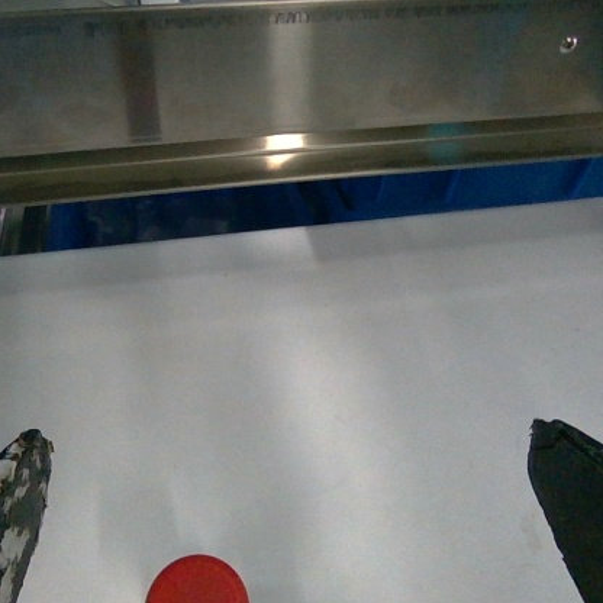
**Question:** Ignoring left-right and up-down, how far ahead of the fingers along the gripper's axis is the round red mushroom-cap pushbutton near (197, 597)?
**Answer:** 2.1 inches

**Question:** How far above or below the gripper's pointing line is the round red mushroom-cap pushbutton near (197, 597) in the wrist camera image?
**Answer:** 4.8 inches down

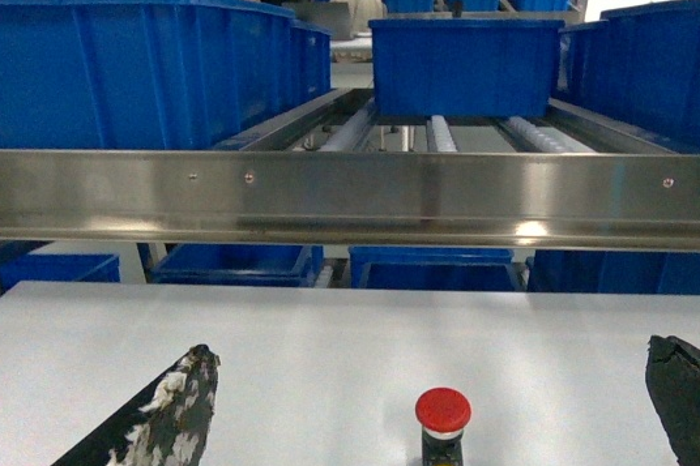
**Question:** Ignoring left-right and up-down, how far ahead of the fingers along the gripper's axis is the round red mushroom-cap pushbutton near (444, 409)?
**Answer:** 7.0 inches

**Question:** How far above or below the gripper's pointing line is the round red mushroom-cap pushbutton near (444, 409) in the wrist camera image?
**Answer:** 8.4 inches down

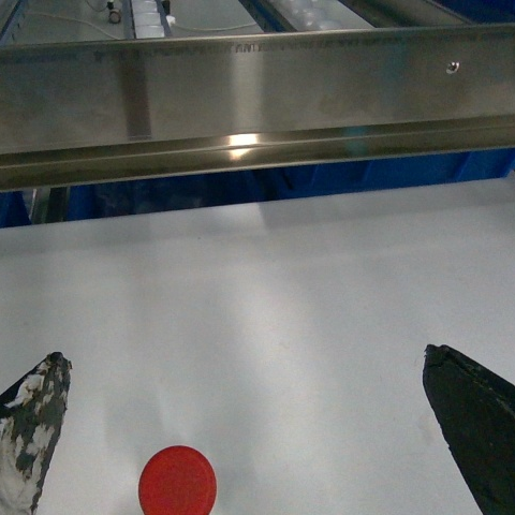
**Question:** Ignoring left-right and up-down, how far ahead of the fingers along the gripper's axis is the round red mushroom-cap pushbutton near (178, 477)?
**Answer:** 2.1 inches

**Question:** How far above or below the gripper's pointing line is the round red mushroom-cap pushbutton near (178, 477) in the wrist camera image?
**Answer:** 4.8 inches down

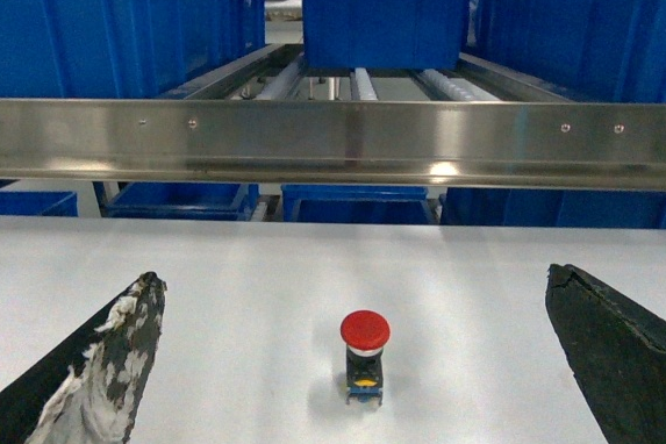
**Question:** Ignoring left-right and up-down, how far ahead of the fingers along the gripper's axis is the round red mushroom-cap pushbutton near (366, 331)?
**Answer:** 7.0 inches

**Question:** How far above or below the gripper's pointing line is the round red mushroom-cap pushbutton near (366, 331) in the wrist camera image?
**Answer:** 8.4 inches down

